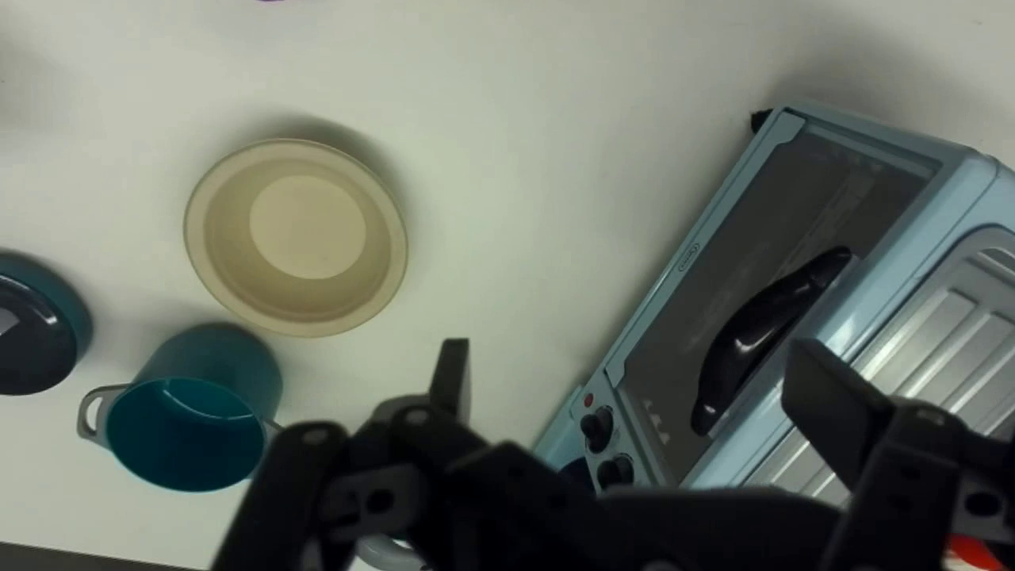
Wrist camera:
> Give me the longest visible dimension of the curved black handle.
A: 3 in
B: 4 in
B
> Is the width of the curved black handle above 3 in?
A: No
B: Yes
A
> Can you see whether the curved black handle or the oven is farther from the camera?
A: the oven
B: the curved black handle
A
